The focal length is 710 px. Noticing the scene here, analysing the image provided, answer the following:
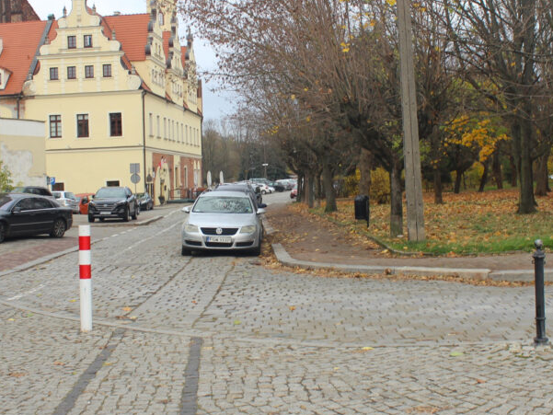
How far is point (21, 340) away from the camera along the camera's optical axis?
25.7 ft

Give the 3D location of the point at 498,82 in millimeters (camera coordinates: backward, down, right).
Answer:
(-22462, -3965, 7023)

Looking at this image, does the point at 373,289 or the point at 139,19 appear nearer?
the point at 373,289

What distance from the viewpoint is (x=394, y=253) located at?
14589 mm

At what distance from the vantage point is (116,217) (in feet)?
113

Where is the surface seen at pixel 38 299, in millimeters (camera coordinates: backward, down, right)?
(-10906, 1389, -3608)

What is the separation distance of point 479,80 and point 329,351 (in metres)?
19.9

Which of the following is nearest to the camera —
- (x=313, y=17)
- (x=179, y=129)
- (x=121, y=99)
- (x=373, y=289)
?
(x=373, y=289)

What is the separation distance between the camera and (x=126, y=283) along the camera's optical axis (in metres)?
12.3

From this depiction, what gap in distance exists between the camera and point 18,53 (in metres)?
61.7

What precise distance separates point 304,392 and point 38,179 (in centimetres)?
2788

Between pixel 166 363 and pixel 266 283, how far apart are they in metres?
5.43

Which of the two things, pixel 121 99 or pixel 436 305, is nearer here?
pixel 436 305

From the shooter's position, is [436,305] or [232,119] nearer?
[436,305]

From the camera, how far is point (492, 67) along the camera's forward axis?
818 inches

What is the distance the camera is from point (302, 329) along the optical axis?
26.3ft

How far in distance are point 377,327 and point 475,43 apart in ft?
36.9

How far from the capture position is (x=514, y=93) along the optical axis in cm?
2133

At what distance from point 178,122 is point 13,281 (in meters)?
58.3

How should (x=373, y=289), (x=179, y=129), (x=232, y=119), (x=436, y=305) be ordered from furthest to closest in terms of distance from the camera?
(x=179, y=129)
(x=232, y=119)
(x=373, y=289)
(x=436, y=305)

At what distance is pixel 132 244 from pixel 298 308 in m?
12.5

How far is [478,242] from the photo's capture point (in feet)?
49.9

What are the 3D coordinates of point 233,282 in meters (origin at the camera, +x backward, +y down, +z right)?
(-12.31, 1.27, -0.74)
